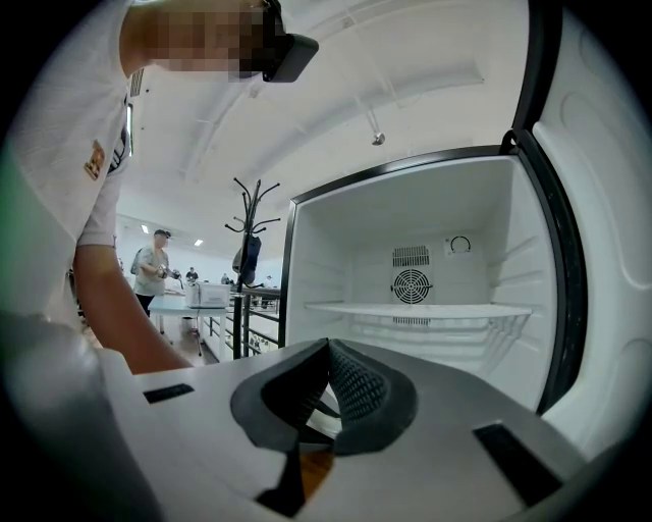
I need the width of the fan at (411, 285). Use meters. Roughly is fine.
~0.09 meters

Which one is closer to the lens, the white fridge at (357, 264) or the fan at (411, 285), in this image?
the fan

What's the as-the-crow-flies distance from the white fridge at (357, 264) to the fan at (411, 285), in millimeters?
~171 millimeters

